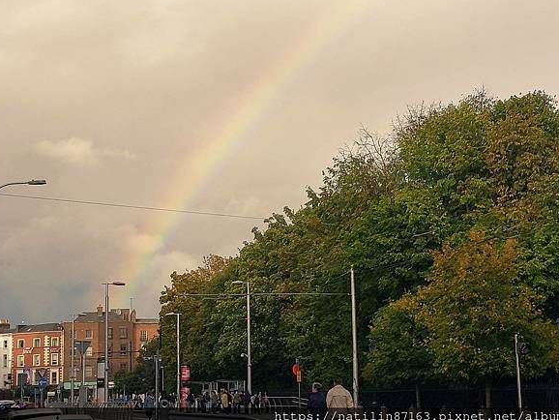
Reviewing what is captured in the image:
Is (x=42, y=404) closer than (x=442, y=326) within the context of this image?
No

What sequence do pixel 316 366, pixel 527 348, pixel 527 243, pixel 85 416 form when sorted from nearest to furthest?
pixel 85 416, pixel 527 348, pixel 527 243, pixel 316 366

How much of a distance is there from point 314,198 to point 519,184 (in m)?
25.7

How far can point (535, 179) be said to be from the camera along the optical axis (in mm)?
54078

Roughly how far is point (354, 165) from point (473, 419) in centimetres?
2751

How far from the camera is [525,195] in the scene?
54424 millimetres

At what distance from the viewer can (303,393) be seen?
7696cm

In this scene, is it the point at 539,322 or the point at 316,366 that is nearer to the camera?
the point at 539,322

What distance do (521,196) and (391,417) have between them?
13.8m

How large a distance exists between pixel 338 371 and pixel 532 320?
66.8 feet

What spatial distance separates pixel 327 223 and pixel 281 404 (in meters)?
15.8

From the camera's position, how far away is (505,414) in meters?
43.7

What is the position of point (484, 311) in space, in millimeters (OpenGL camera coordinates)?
(9105, -4499, -45469)

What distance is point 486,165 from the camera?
184 feet

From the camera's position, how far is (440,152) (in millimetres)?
57923

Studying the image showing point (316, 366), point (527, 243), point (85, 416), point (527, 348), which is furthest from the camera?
point (316, 366)

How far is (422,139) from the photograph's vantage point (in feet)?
198

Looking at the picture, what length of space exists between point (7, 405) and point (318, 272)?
1005 inches

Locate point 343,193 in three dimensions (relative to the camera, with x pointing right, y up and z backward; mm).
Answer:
(4364, 1148, -69306)

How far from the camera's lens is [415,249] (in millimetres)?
56685

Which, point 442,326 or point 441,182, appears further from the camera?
point 441,182

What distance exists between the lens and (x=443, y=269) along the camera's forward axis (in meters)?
47.6

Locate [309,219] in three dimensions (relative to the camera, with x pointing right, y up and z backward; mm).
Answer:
(2286, -689, -76624)
